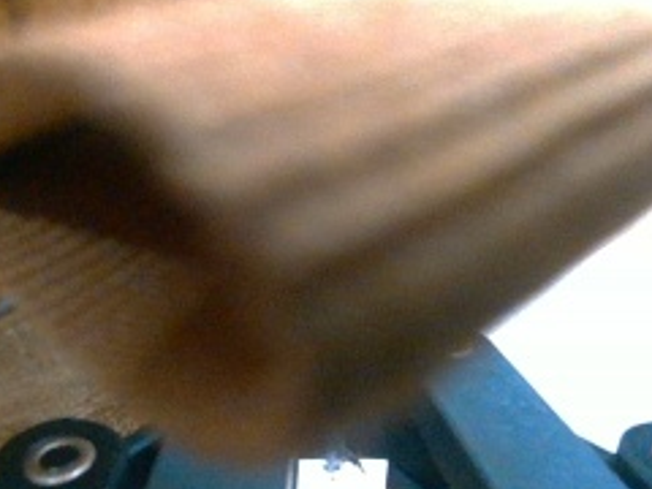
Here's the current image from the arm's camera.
<question>Identify the one closer to the camera: point [411, 482] or point [582, 387].
a) point [582, 387] b) point [411, 482]</question>
<answer>b)</answer>
<question>what is distance of point [528, 406] to the camera
a) 17.1 centimetres b) 6.8 centimetres c) 4.3 centimetres d) 10.8 centimetres</question>
<answer>b)</answer>
<question>Is it more than 4 centimetres from the camera to point [455, 417]?
a) Yes b) No</question>
<answer>a)</answer>
<question>Quick one: depth of point [637, 441]?
a) 27.6 centimetres b) 17.0 centimetres c) 10.5 centimetres d) 6.5 centimetres</question>
<answer>d)</answer>
<question>Could you work out the distance between point [455, 417] and point [582, 387]?
a) 18.2 centimetres b) 26.5 centimetres c) 12.4 centimetres</question>
<answer>c)</answer>
